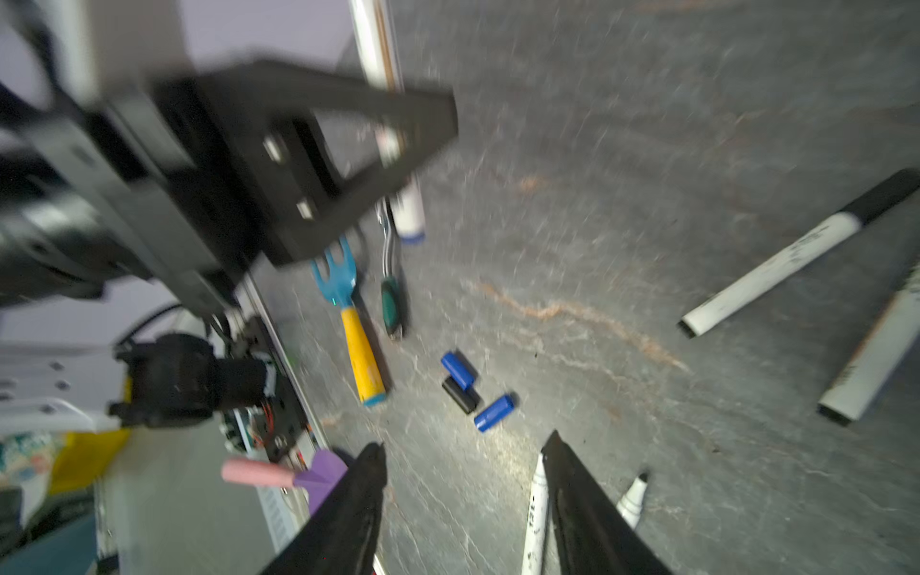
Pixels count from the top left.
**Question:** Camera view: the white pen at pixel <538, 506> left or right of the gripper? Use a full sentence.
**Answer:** Compared with the jaws, the white pen at pixel <538, 506> is off to the right.

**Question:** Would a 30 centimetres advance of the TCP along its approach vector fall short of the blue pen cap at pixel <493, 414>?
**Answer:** no

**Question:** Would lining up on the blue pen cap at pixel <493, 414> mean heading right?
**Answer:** yes

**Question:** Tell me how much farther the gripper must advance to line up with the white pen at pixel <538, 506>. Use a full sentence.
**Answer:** Only counting the approach direction, the white pen at pixel <538, 506> is forward of the fingertip plane by 7.6 centimetres.

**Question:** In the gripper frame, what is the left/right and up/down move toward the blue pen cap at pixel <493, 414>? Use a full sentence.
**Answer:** To center the blue pen cap at pixel <493, 414> on the tool axis, the gripper moves 2.5 centimetres to the right and 12.5 centimetres down.

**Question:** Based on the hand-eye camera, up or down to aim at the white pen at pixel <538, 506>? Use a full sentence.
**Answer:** In the gripper's camera frame, the direction toward the white pen at pixel <538, 506> is down.

